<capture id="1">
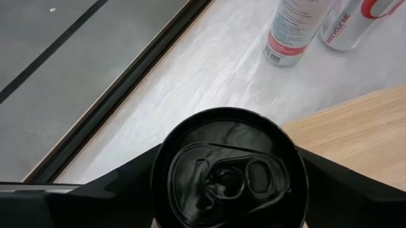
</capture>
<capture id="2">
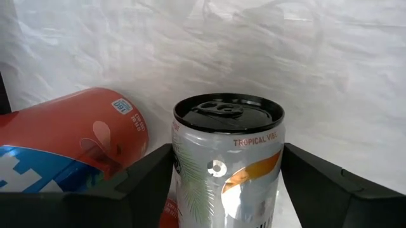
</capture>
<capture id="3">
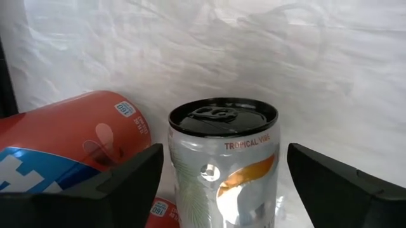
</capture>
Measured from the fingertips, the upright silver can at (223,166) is 2.5 cm away.
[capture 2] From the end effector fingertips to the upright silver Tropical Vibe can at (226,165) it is 2.5 cm.
